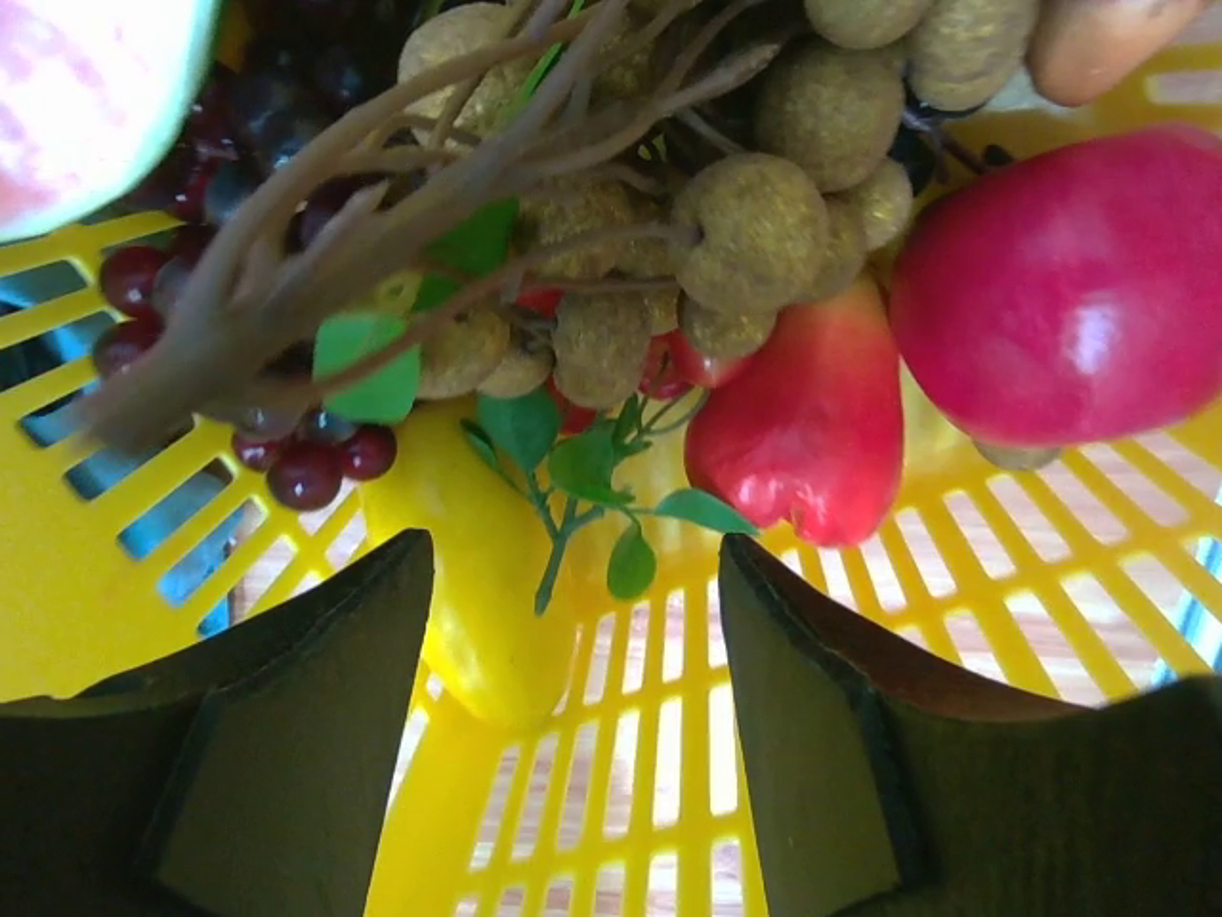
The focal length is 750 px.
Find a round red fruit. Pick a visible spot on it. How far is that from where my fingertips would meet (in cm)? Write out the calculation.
Where the fingertips would meet: pixel (573, 551), depth ≈ 14.9 cm
Round red fruit: pixel (302, 476), depth ≈ 18.3 cm
Ahead = object depth - fingertip depth = 18.3 - 14.9 = 3.4 cm
Right of the fingertips ≈ -6.8 cm
Down from the fingertips ≈ -1.4 cm
Distance = √(ahead² + right² + down²) = √(3.4² + (-6.8)² + (-1.4)²) = 7.7 cm
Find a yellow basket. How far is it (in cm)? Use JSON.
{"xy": [1058, 581], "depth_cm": 19.5}
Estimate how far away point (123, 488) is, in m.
0.182
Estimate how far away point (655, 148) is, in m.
0.137
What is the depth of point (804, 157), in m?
0.133
